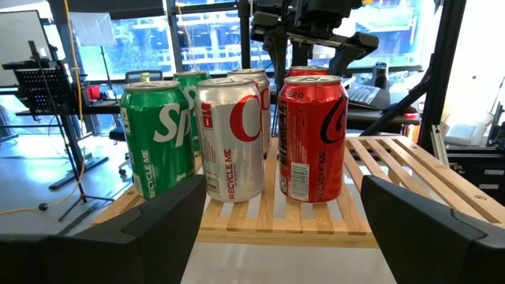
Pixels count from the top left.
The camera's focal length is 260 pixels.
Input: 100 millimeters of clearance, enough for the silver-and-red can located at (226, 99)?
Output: yes
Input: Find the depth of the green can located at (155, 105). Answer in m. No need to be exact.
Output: Close to 0.23 meters.
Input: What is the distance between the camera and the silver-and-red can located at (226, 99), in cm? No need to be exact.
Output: Somewhere near 23 centimeters.
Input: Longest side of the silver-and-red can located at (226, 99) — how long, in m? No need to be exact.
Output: close to 0.12 meters
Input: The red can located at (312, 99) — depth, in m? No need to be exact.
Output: Around 0.22 meters.
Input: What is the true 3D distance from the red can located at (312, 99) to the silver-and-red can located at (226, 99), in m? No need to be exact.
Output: It's about 0.07 meters.
